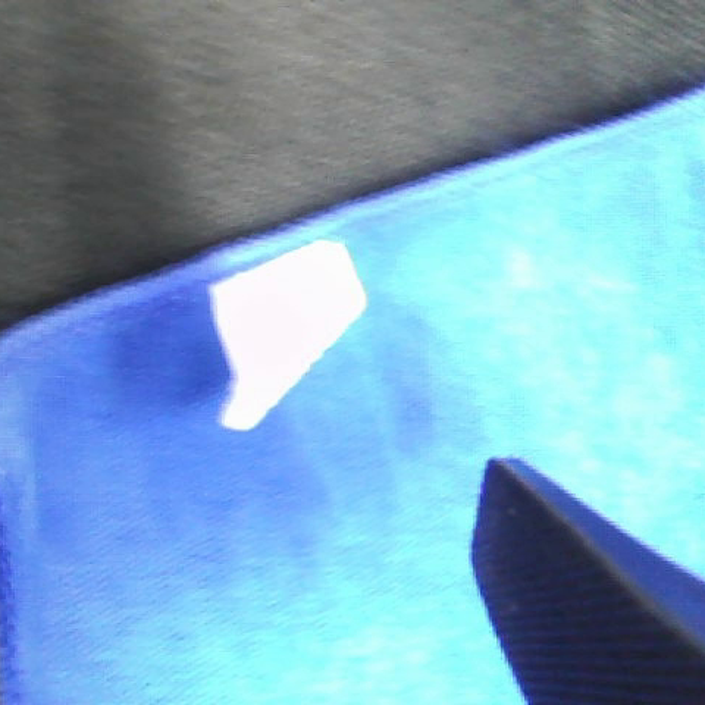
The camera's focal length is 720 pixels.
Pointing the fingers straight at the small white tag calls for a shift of 0.7 cm right and 2.3 cm up.
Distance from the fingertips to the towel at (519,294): 7.4 cm.
